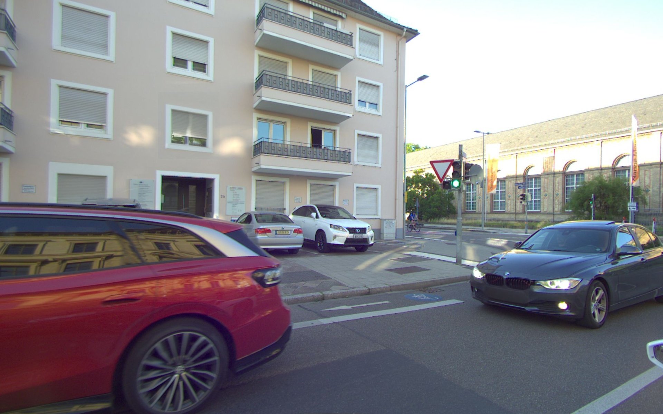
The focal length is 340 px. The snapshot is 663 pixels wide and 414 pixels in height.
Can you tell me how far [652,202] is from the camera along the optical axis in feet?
108

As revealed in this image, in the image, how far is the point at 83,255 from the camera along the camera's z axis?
3506 mm

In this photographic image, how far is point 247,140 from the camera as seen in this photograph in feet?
48.3

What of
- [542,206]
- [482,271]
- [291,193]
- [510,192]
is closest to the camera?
[482,271]

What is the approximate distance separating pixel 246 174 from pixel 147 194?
3.86m

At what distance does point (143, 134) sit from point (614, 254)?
1408 centimetres

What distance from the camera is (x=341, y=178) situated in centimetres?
1720

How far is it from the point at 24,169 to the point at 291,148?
9.02 metres

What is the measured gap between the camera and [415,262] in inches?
397

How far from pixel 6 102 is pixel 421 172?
57793 mm

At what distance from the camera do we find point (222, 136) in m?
14.2

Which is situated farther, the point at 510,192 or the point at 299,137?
the point at 510,192

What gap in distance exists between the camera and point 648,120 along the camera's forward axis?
33.6 meters

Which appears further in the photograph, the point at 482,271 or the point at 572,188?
the point at 572,188

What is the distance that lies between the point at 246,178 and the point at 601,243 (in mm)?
12314

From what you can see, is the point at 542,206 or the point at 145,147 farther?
the point at 542,206

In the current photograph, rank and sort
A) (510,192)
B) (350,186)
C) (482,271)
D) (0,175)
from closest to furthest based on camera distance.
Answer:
(482,271)
(0,175)
(350,186)
(510,192)

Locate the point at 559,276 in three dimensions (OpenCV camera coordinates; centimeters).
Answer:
(322, 92, 485)

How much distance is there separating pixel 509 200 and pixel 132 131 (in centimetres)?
4615

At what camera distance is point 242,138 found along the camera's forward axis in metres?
14.6

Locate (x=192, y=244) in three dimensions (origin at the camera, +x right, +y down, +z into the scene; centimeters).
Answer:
(-124, 29, 298)

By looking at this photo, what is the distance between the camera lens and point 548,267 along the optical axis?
4.97 m

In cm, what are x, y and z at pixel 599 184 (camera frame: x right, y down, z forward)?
(2531, -234, 3245)
